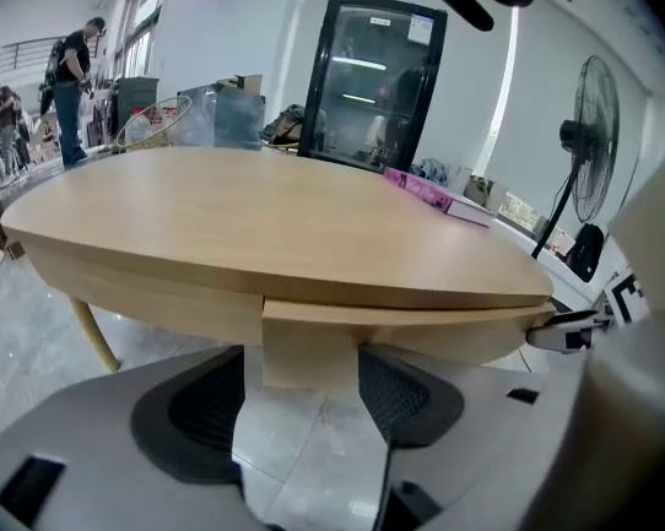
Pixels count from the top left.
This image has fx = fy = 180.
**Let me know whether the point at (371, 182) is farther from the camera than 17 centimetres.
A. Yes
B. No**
A

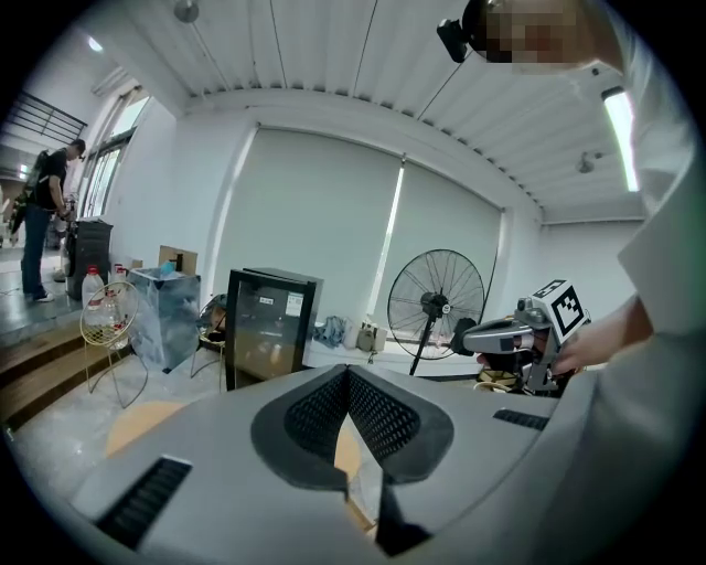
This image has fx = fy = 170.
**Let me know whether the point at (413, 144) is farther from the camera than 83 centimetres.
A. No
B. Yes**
B

